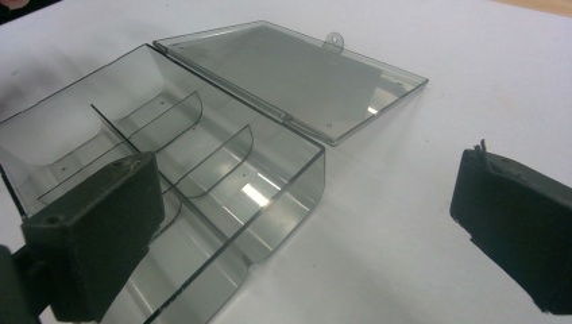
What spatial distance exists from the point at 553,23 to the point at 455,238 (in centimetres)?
23.5

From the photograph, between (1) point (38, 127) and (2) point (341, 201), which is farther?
(1) point (38, 127)

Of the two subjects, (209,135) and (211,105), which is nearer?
(209,135)

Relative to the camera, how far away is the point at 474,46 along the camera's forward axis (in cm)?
24.7

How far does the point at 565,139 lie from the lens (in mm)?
180

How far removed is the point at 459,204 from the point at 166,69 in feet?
0.740

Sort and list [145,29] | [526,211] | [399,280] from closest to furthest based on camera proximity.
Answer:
[526,211] → [399,280] → [145,29]

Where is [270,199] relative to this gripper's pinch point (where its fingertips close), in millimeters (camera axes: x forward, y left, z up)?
(67, 18, -16)

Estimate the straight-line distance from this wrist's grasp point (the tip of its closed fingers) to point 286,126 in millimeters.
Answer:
52

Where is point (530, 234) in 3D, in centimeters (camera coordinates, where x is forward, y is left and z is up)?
(6.4, -5.4, -1.6)

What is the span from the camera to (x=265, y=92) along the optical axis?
9.59 inches

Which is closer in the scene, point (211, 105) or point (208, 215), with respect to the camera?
point (208, 215)

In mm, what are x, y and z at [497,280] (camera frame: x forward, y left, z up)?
(138, -101, -56)

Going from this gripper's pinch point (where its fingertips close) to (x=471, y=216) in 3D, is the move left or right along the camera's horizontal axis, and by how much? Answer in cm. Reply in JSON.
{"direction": "right", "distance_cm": 4.0}

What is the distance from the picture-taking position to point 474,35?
0.839 feet

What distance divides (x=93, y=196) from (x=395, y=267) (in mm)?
137

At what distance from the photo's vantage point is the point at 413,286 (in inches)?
5.55

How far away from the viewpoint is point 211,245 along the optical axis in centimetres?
16.5

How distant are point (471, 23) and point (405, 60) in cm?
8.3

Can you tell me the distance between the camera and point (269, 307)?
0.143 m

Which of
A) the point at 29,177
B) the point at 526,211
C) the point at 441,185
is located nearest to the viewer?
the point at 526,211

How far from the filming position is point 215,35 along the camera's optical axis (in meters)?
0.312

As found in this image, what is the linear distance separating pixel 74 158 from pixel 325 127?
0.191 metres

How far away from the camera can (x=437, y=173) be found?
0.581 ft

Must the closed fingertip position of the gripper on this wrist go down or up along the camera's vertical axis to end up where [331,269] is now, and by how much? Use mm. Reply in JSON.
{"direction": "down", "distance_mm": 49}

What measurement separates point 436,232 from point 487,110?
0.349 ft

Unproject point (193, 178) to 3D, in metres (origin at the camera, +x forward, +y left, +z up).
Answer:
(0.197, 0.062, -0.011)
